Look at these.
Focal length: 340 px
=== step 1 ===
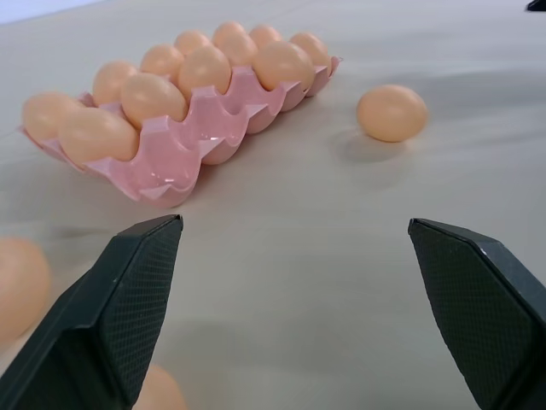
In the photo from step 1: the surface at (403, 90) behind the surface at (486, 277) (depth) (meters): 0.155
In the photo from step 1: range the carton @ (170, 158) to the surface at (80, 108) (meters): 0.076
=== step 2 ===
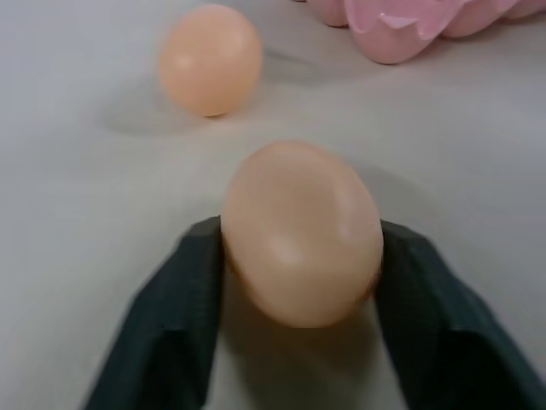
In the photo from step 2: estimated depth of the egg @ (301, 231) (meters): 0.078
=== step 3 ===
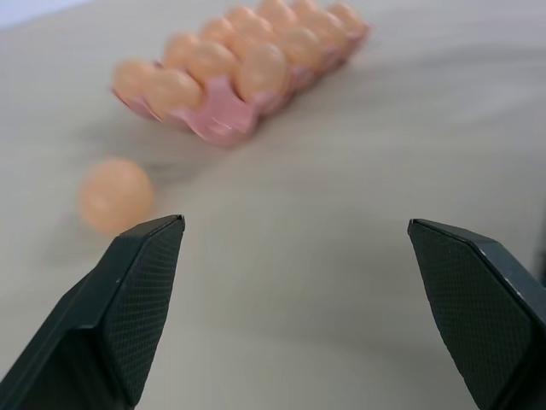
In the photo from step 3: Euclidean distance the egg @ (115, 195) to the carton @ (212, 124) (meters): 0.091
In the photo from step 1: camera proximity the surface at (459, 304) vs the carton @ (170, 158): surface at (459, 304)
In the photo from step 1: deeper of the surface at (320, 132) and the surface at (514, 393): surface at (320, 132)
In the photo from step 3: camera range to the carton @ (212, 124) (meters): 0.239
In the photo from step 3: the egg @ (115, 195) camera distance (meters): 0.176
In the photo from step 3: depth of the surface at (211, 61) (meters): 0.249
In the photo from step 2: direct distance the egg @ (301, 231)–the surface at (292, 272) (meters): 0.009
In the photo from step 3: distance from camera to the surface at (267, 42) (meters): 0.269
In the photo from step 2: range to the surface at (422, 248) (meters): 0.076
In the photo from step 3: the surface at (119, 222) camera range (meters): 0.180
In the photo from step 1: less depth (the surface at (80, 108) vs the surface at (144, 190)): surface at (144, 190)
